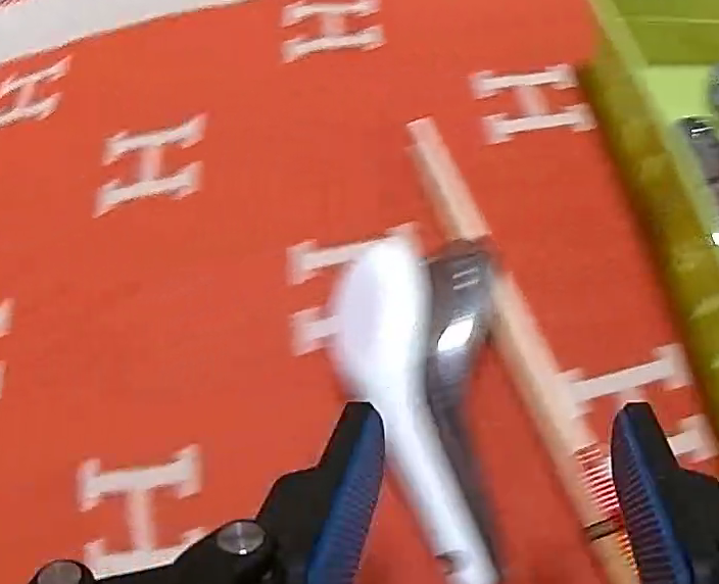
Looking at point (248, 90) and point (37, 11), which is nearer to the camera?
point (248, 90)

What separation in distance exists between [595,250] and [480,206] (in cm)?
4.9

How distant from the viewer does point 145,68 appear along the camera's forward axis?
300 millimetres

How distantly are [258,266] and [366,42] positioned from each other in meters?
0.132

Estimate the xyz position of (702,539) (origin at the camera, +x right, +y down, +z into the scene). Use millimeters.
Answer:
(46, 36, 73)

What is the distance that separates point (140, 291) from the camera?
24.0 centimetres

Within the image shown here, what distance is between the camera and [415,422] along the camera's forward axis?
187 mm

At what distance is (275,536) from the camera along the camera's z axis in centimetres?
8.4

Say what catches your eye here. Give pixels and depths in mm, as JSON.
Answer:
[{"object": "white spoon", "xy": [406, 388], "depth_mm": 189}, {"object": "metal spoon", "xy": [456, 327], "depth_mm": 194}]

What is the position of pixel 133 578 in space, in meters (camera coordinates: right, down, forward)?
(-0.035, 0.041, 0.081)

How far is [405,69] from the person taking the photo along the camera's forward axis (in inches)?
11.21

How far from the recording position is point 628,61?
0.220 meters

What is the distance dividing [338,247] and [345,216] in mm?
14

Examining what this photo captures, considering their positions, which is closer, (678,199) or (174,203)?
(678,199)

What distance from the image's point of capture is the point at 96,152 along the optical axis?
0.276 m

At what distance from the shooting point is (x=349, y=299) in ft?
0.698

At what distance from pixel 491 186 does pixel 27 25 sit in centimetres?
31.0
